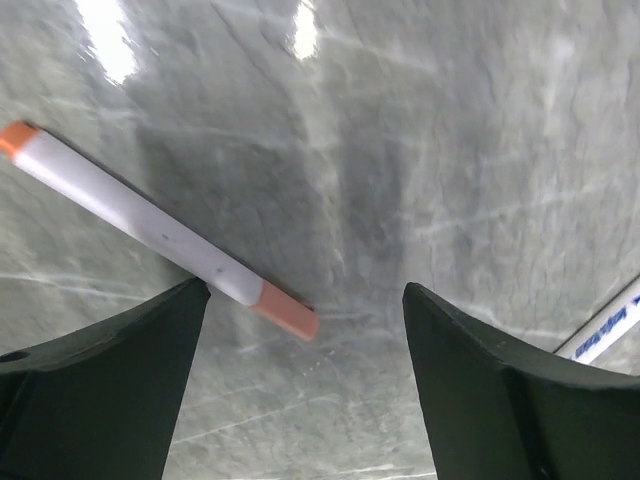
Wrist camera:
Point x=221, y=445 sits 20.4 centimetres from the camera.
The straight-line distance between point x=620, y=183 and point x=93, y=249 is 20.7 centimetres.
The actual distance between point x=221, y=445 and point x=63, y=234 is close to 13.5 centimetres.
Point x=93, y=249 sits 13.8 centimetres from the camera.
